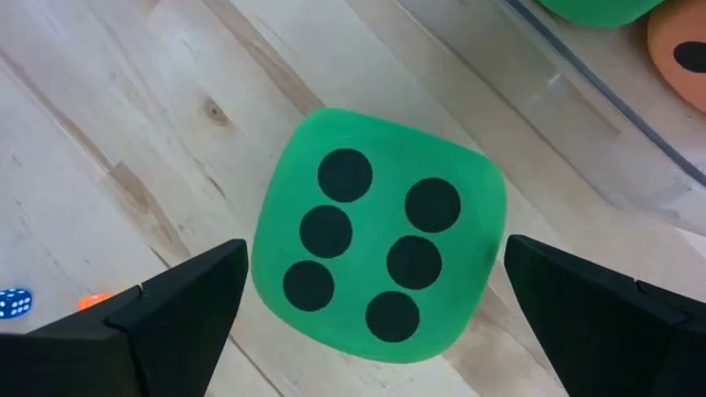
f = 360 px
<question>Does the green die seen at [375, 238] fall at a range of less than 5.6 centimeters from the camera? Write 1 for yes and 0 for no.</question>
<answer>0</answer>
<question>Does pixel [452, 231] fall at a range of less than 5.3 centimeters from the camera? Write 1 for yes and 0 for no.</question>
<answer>0</answer>
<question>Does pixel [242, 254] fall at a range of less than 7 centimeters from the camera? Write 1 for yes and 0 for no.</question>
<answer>0</answer>
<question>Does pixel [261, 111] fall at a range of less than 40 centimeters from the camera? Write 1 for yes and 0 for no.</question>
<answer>1</answer>
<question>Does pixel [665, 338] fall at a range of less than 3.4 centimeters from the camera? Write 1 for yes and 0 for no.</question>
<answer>0</answer>
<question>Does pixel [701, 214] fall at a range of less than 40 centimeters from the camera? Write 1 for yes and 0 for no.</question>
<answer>1</answer>
